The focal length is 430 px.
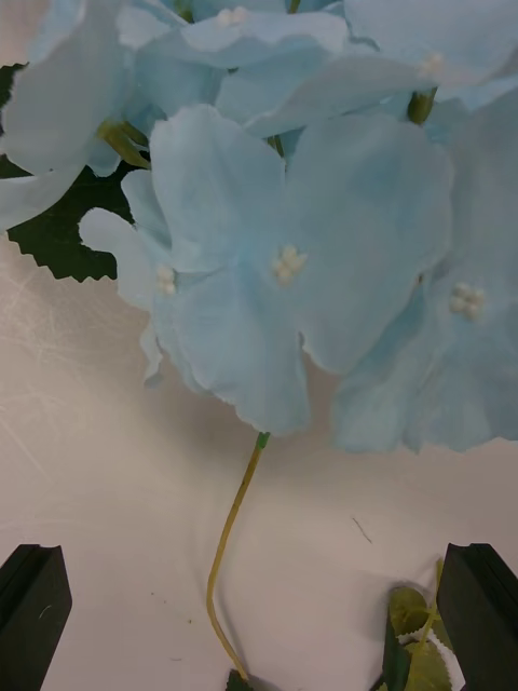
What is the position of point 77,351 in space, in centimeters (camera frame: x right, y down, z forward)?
(-6.7, 0.2, 15.9)

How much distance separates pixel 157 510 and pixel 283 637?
0.297ft

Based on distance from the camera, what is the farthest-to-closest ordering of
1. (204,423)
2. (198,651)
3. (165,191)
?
(198,651), (204,423), (165,191)

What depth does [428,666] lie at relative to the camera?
20.3 cm

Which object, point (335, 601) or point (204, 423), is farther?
point (335, 601)

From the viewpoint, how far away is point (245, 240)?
6.8cm

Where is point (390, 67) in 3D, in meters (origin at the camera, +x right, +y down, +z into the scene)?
(0.019, -0.040, 0.060)

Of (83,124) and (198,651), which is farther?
(198,651)

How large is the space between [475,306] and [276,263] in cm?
3.4

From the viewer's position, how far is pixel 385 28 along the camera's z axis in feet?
0.219

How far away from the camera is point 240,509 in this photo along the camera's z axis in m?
0.181

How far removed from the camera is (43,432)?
16.3cm

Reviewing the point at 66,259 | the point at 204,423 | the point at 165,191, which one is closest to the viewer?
the point at 165,191

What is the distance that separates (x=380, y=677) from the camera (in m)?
0.211

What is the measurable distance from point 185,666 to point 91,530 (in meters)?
0.083

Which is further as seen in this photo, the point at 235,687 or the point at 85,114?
the point at 235,687

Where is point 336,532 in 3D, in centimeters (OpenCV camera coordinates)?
(3.6, 8.5, 19.0)

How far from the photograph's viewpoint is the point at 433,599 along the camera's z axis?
20.5 cm

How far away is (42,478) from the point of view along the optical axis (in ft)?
0.546

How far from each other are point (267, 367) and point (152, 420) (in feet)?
0.356

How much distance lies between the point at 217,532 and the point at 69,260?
0.420 feet

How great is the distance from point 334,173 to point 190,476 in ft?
0.473

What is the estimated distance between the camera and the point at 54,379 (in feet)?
0.524
